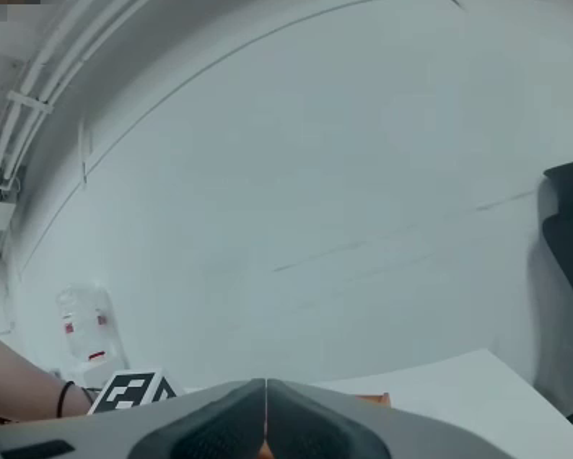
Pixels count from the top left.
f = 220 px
Euclidean distance the point at (433, 108) to the point at (400, 341) (centimeters) = 80
the point at (433, 108) z-depth (centimeters) = 67
the point at (456, 169) depth from viewpoint (centimeters) = 63
the point at (290, 360) to the point at (123, 150) straight line (centimeters) = 142
the point at (227, 202) range from camera (centimeters) = 84
straight-line distance the point at (456, 169) to the point at (204, 266) (centimeters) = 98
